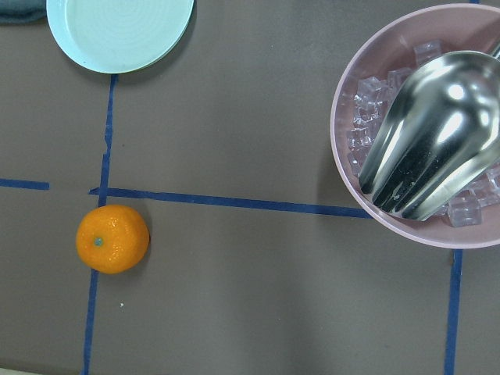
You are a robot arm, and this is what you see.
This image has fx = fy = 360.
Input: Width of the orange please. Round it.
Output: Around 7 centimetres.
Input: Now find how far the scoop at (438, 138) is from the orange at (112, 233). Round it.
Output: Around 33 centimetres.
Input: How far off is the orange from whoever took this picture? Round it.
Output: Around 38 centimetres.
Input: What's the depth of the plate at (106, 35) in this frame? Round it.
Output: Around 44 centimetres.
